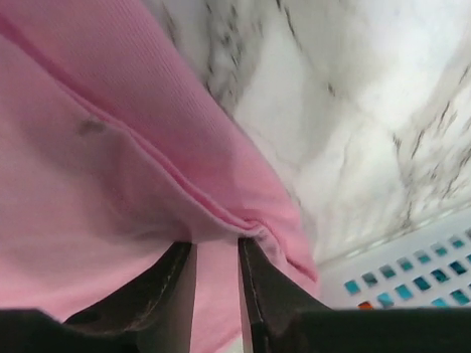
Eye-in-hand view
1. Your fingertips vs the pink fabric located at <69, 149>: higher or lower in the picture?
lower
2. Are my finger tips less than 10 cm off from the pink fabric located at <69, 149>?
yep
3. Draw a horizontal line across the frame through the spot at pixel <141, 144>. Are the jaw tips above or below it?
below
